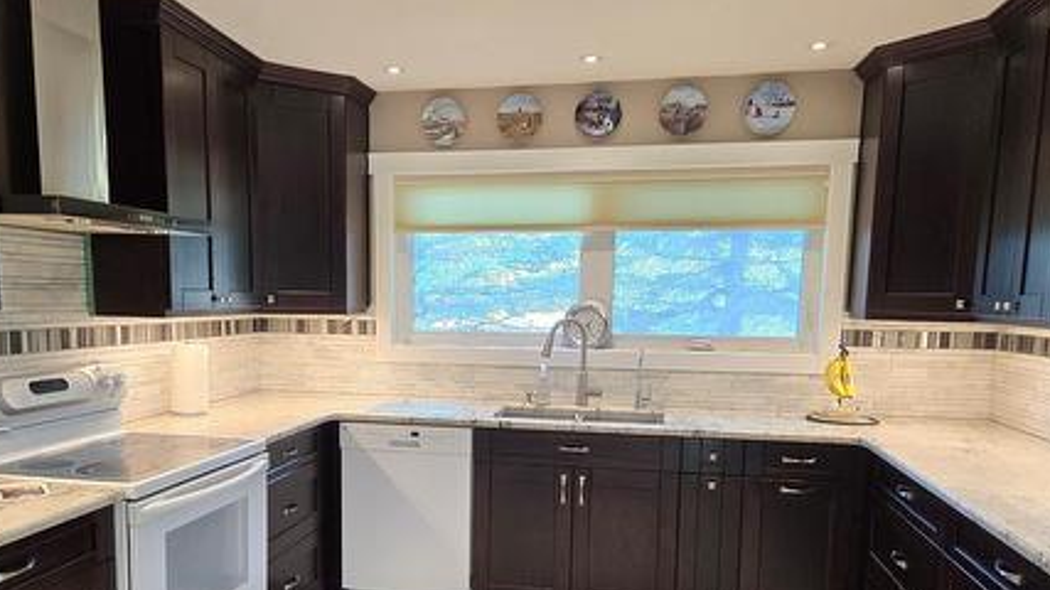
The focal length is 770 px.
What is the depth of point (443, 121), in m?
3.826
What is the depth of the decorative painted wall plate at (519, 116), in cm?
373.2
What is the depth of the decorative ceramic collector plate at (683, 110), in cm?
357.2
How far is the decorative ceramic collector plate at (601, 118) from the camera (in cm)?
365.6
